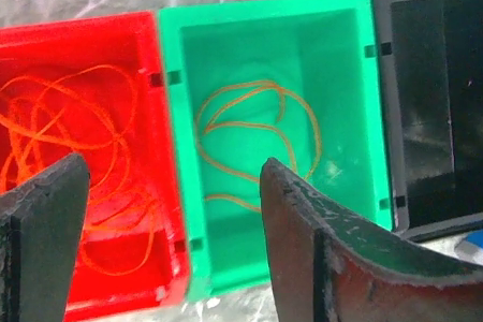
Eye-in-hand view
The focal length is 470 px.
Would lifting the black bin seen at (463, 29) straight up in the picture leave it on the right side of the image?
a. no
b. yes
b
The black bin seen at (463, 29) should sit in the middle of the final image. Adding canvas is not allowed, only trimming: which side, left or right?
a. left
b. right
a
